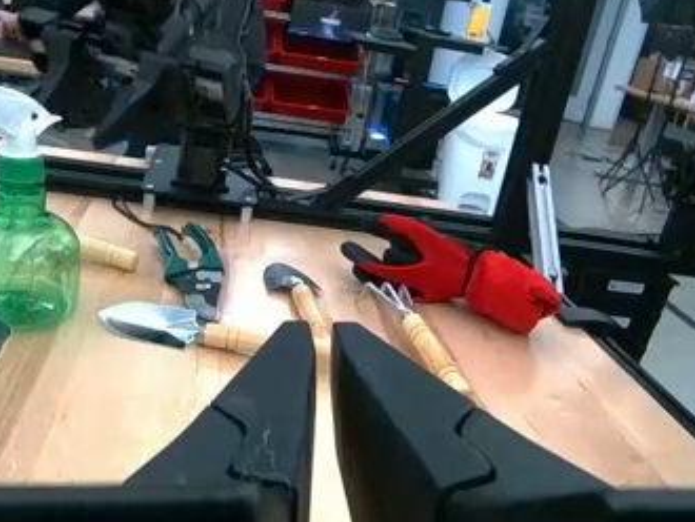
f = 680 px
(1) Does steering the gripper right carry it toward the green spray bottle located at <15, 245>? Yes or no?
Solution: No
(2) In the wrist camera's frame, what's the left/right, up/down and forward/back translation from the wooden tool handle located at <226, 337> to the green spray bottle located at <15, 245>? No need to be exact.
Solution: Left: 139 millimetres, up: 66 millimetres, back: 29 millimetres
